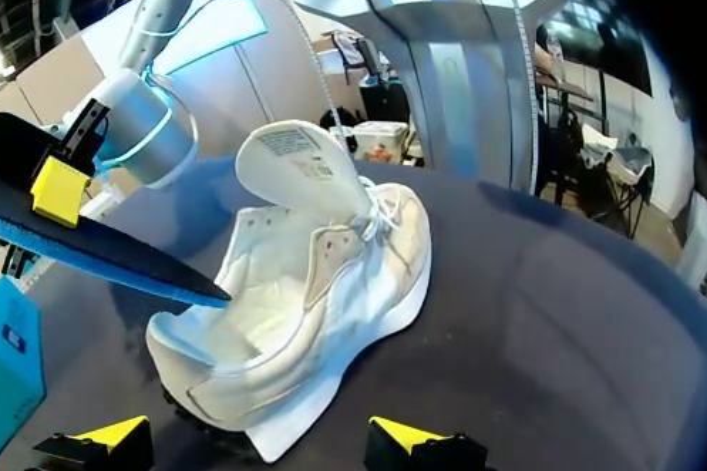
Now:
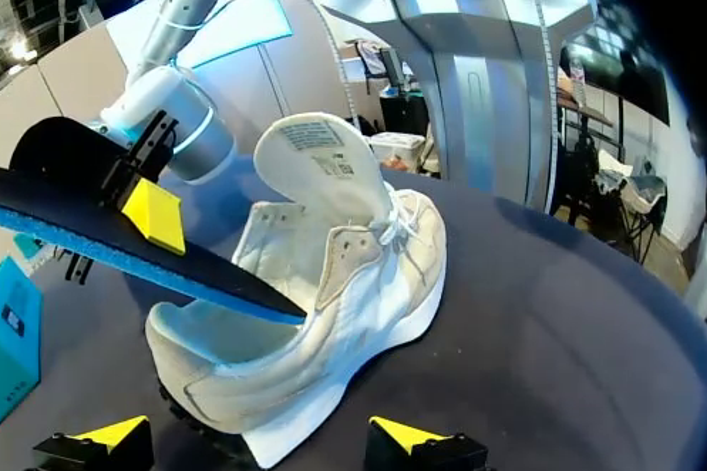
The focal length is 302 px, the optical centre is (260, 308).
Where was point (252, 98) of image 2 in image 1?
[231, 98]
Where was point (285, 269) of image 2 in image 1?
[274, 271]
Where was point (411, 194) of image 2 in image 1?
[392, 187]
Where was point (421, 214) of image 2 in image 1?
[403, 206]
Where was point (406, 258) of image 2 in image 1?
[390, 250]
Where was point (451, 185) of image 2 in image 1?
[432, 174]
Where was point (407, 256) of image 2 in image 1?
[391, 249]
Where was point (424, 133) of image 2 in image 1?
[406, 119]
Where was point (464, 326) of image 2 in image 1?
[453, 312]
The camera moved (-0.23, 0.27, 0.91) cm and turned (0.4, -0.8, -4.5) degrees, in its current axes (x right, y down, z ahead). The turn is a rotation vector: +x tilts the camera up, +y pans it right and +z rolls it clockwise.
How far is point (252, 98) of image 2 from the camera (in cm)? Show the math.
Match in image 1: (231, 98)
Lens distortion: too large to triangulate
Estimated depth ≈ 189.9 cm
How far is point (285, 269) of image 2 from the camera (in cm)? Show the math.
Match in image 1: (274, 271)
Lens distortion: small
Corrected for the turn = (274, 271) rotated by (-0.4, 0.8, 4.5) degrees = (281, 274)
Shift in y = 274 − 269 = 5 px, too small to triangulate
Estimated depth ≈ 22.7 cm
